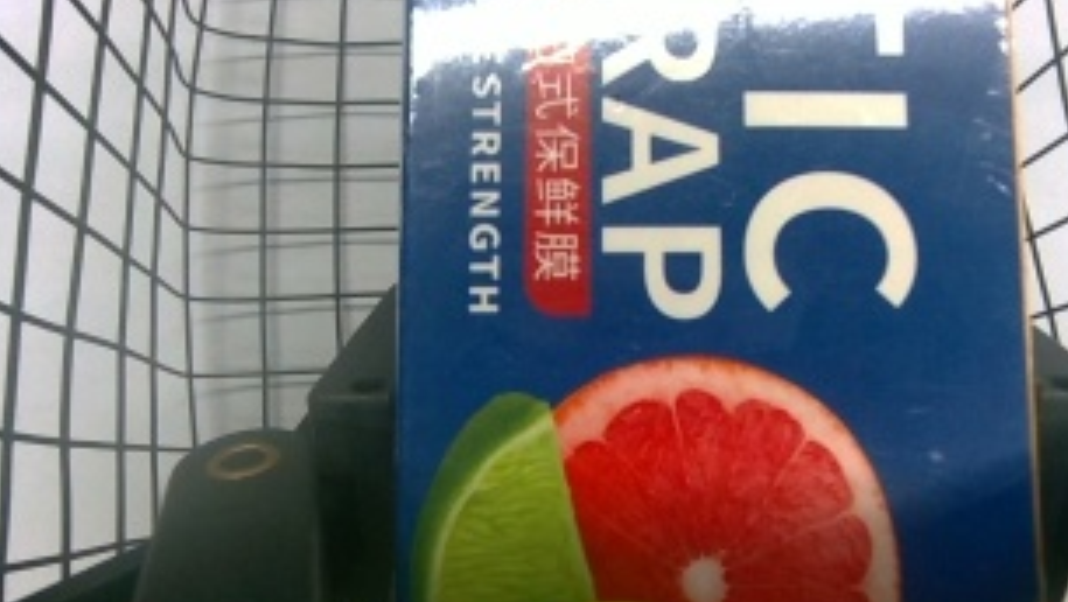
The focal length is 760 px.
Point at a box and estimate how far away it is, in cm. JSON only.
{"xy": [716, 421], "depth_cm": 5.6}
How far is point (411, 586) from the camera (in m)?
0.056
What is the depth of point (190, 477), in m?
0.067
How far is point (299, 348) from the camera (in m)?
0.139
